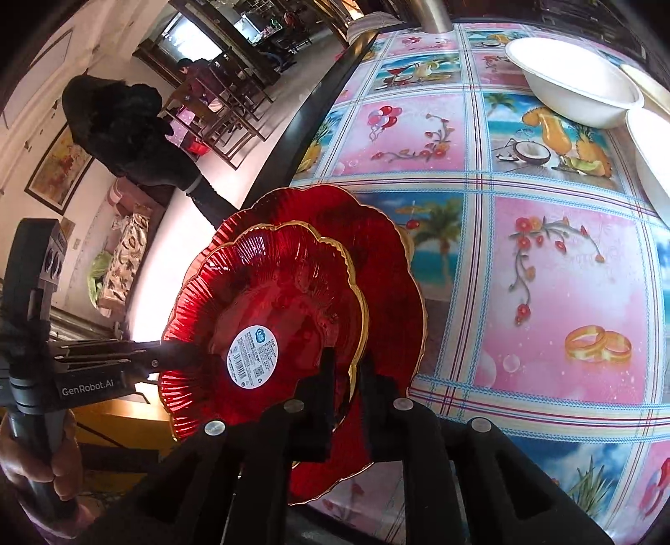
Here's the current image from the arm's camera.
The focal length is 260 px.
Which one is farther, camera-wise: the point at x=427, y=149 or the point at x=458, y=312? point at x=427, y=149
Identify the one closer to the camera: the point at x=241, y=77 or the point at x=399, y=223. point at x=399, y=223
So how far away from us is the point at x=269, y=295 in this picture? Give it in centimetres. 16.3
